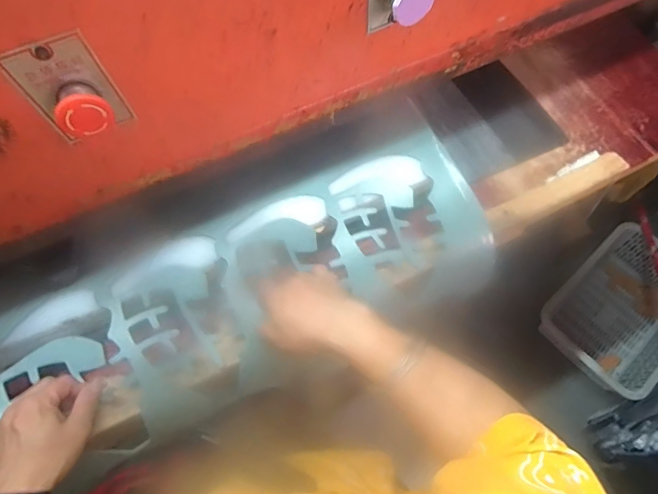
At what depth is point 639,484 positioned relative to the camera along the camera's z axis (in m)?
1.067

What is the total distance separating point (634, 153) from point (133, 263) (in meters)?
0.658

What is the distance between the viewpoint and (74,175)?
0.412m

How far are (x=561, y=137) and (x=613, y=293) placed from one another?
43.37 inches

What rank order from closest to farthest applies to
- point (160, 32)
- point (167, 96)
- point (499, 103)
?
1. point (160, 32)
2. point (167, 96)
3. point (499, 103)

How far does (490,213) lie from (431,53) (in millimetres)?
203

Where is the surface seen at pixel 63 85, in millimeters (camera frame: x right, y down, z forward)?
(-199, -121, 336)

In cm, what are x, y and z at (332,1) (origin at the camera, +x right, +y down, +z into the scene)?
(0.4, -22.0, 38.5)

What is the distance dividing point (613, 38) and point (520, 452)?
686mm

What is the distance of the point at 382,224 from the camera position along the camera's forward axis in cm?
50.2

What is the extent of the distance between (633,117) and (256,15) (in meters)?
0.554

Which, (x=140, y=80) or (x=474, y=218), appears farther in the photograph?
(x=474, y=218)

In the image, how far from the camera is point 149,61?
0.356 metres

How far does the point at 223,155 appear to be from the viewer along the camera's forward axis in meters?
0.462

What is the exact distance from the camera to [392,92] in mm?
501

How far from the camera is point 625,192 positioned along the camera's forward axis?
4.735 ft

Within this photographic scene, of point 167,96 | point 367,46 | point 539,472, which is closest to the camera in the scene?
point 539,472

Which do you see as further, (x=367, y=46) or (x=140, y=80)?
(x=367, y=46)

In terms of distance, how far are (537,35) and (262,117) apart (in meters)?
0.372

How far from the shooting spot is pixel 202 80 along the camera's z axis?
39.3cm

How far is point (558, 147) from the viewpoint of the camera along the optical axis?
0.574 meters

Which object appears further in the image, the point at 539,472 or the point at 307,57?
the point at 307,57

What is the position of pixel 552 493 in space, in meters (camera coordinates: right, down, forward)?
(0.141, 0.155, 0.262)
